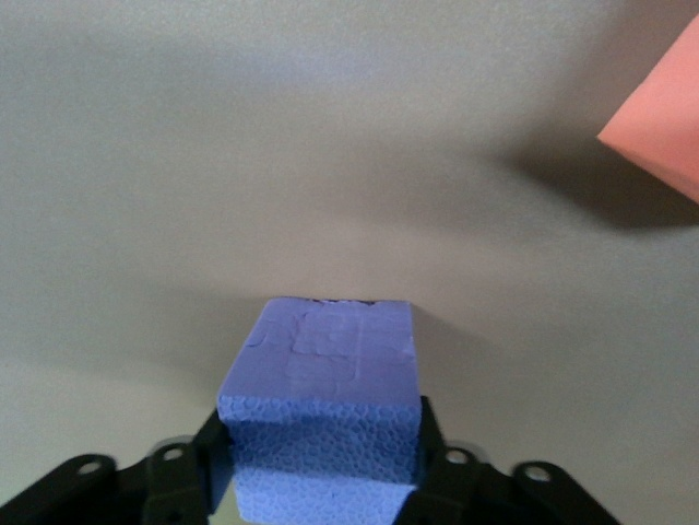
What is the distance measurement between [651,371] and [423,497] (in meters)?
0.141

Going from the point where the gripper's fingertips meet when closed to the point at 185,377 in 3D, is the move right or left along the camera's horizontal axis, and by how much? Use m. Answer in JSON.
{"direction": "left", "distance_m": 0.069}

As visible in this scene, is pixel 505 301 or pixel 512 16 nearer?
pixel 512 16

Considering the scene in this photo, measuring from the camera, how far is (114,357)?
0.199 m

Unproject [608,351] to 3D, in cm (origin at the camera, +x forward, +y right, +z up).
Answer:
(17.4, 10.6, -3.5)

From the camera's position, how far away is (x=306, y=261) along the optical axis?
0.168 meters

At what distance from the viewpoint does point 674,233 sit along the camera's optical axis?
0.151 m

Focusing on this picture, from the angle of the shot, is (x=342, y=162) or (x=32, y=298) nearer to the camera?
(x=342, y=162)

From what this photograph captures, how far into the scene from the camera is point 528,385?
185 mm

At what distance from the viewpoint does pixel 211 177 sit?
15.6 centimetres

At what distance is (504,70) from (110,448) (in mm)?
259

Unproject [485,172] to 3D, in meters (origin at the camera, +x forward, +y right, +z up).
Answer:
(0.147, 0.046, 0.033)

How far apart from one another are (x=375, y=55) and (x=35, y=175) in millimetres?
136

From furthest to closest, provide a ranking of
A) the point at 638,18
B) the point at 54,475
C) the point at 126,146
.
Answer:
the point at 126,146, the point at 638,18, the point at 54,475

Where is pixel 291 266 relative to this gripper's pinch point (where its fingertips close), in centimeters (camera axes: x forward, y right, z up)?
(0.5, -1.4, 6.3)

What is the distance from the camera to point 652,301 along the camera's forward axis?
0.163m

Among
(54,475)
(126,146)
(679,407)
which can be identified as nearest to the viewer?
(54,475)

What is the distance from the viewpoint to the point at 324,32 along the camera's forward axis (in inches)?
5.20

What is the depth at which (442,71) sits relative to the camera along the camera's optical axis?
13.4cm

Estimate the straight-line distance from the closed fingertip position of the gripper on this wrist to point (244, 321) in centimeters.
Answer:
5.7

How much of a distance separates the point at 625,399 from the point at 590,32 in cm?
15.0

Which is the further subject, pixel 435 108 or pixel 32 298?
pixel 32 298

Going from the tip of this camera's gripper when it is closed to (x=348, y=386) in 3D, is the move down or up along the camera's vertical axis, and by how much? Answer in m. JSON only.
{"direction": "up", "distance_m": 0.026}

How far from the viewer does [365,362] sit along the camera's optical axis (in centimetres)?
13.8

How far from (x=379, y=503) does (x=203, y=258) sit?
111 millimetres

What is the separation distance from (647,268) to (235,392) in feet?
0.502

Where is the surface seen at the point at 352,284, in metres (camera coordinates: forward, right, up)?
(0.171, 0.000, -0.007)
